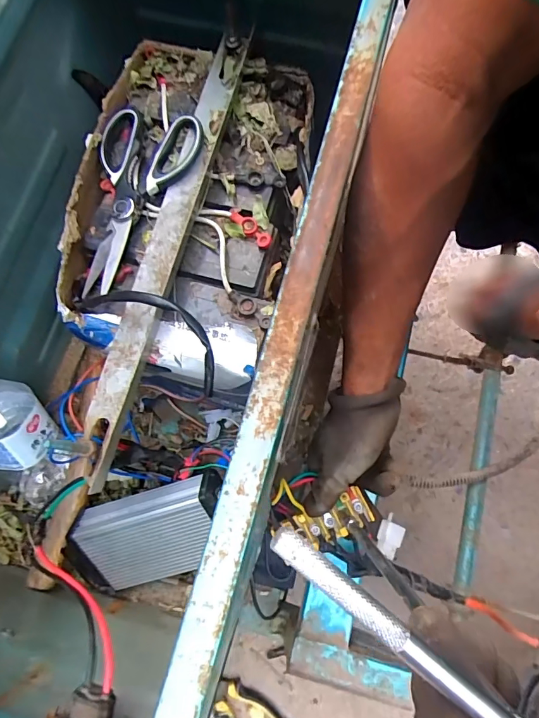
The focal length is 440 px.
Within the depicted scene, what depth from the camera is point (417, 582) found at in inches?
17.65

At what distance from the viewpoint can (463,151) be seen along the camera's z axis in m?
0.25

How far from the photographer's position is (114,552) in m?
0.43

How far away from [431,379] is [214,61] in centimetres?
61.1

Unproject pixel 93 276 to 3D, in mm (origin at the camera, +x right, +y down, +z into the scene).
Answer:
(-160, -75, 400)

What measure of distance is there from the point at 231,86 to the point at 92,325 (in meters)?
0.27

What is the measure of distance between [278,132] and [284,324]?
28.5 centimetres

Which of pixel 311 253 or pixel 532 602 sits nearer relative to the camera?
pixel 311 253

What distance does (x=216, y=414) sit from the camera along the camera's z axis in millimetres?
500

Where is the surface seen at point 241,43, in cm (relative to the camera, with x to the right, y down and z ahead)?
(-2.9, -32.0, 44.5)

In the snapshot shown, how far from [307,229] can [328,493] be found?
0.803 feet

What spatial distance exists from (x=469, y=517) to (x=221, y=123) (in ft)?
1.70

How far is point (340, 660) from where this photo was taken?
41.8 cm

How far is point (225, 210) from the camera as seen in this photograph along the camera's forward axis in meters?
0.42

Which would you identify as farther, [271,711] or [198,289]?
[271,711]

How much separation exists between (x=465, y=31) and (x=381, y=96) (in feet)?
0.17

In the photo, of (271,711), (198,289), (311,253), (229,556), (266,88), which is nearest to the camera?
(229,556)

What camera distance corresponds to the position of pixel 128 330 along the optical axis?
1.262 ft

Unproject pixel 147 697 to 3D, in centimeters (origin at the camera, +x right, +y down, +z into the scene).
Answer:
(-8.6, 23.8, 30.9)

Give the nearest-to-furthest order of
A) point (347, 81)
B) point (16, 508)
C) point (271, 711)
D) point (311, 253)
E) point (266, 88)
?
point (311, 253) < point (347, 81) < point (266, 88) < point (16, 508) < point (271, 711)

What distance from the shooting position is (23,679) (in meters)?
0.29

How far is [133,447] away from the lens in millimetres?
439

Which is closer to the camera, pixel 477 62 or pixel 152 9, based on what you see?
pixel 477 62
